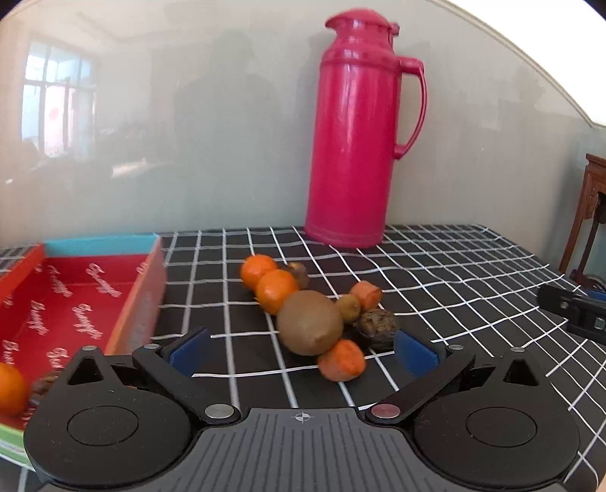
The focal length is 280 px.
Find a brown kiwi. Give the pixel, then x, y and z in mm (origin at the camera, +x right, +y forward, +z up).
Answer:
(310, 322), at (5, 195, -43)

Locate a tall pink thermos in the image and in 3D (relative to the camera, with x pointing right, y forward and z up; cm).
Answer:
[356,133], at (7.5, 36.3, 18.0)

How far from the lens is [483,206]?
0.63 meters

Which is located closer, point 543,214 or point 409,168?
point 409,168

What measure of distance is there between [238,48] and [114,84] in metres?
0.22

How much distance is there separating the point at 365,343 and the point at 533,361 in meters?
0.17

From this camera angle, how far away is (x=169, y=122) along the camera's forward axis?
1.280 ft

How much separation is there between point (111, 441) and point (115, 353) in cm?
10.9

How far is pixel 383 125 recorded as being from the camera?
0.36 m

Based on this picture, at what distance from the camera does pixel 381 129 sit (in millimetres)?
365

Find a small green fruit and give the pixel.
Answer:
(349, 307)

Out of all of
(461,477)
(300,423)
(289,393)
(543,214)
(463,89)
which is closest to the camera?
(461,477)

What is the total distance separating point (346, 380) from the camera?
0.19 meters

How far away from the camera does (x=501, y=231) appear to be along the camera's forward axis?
0.69 meters

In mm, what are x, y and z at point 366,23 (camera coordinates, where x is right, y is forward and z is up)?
(93, 299, 352)

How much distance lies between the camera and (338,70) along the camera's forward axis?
0.33 m

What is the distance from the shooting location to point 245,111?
1.366ft

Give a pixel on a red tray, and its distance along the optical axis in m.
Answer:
(76, 303), 0.231 m

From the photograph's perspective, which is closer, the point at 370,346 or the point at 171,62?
the point at 370,346

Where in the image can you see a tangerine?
[11,390]

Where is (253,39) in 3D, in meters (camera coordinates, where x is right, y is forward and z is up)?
(-0.083, 0.360, 0.371)

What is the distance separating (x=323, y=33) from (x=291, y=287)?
1.461 feet
